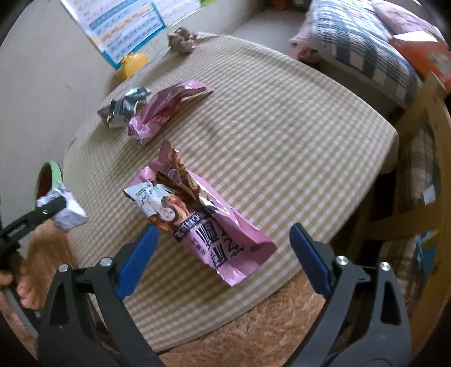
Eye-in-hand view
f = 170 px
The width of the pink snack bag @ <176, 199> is 0.05 m.
